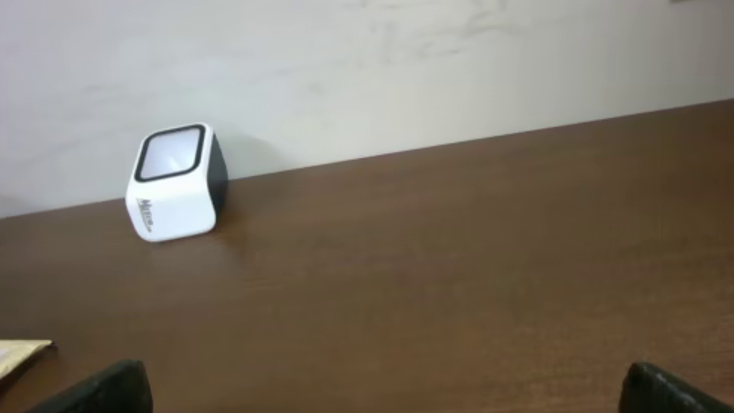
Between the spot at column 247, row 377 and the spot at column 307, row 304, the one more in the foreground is the spot at column 247, row 377.
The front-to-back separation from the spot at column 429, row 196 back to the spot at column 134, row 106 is 4 in.
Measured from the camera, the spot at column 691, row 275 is 13 in away.
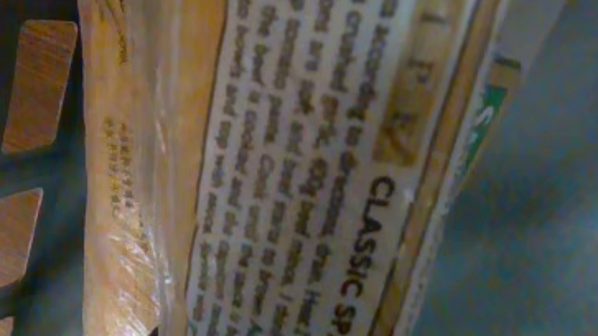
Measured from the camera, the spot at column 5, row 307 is 5 in away.
